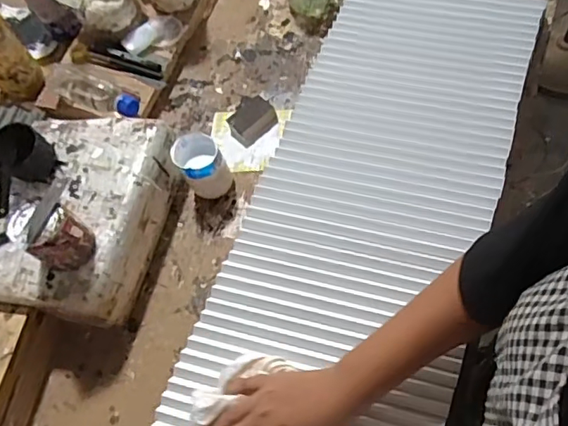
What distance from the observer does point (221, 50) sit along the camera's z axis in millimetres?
923

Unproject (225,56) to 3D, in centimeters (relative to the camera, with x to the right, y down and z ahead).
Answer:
(-8.9, -25.5, 91.5)

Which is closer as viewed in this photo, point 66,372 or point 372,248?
point 372,248

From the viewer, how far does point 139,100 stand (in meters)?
0.845

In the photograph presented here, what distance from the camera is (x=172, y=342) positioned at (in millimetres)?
698

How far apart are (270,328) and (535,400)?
1.138 feet

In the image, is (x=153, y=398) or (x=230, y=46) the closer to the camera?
(x=153, y=398)

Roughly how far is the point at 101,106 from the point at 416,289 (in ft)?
1.795

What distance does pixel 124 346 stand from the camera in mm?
707

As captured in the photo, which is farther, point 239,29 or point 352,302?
point 239,29

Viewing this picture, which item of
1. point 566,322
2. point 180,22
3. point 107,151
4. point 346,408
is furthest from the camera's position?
point 180,22

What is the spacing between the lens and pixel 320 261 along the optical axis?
599 mm

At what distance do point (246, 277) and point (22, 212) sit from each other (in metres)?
0.249

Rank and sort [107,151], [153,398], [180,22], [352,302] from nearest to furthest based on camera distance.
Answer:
[352,302], [153,398], [107,151], [180,22]

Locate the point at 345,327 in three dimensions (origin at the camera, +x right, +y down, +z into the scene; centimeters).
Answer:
(6.7, 12.3, 55.4)

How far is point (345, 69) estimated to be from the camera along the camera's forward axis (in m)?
0.726

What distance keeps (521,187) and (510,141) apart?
882 millimetres

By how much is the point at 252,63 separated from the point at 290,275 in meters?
0.434

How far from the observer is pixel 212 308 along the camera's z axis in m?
0.603

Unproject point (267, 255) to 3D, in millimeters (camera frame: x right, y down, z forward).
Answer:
(-17, 50, 618)

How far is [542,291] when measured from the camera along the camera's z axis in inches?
12.56

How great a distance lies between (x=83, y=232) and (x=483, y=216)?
0.456 meters

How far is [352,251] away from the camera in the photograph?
1.945ft
